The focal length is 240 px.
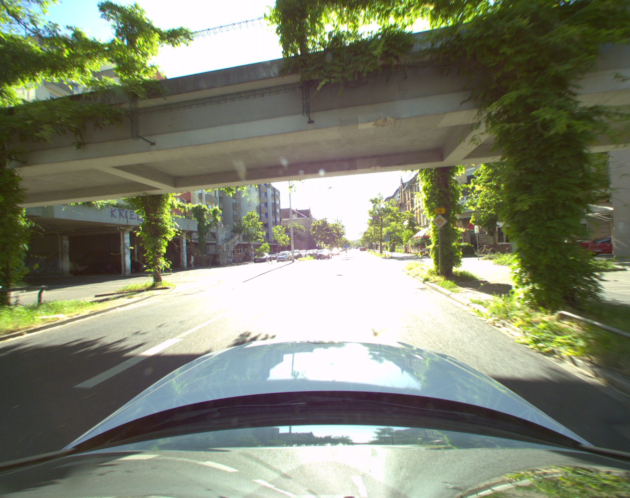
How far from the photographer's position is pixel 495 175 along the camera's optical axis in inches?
211

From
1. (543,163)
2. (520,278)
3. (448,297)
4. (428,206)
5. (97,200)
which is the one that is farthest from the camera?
(97,200)

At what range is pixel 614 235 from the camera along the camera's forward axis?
1263cm

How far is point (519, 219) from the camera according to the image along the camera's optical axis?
15.6ft

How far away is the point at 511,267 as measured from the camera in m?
5.23

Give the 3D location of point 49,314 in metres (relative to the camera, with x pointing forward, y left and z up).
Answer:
(6.23, 7.14, -1.74)

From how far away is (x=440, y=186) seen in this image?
31.6ft

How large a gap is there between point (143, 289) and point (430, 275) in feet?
45.3

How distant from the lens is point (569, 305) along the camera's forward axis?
14.5 feet

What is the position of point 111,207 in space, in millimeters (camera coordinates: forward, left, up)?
(20836, 18356, 3509)

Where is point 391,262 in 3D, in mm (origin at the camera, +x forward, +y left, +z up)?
(20569, -6308, -1239)

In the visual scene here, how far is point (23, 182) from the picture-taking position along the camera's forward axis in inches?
293

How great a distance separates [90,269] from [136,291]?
30269mm

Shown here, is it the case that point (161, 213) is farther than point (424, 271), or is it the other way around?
point (161, 213)

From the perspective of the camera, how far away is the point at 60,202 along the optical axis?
12450 millimetres

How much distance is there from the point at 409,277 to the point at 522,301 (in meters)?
6.46

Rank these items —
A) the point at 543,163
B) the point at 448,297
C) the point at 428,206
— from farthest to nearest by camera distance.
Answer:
the point at 428,206 → the point at 448,297 → the point at 543,163

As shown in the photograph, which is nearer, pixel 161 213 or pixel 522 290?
pixel 522 290

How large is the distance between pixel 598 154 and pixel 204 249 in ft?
120

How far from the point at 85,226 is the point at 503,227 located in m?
31.3

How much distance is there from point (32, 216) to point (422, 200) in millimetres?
13571

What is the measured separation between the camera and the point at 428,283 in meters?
9.16
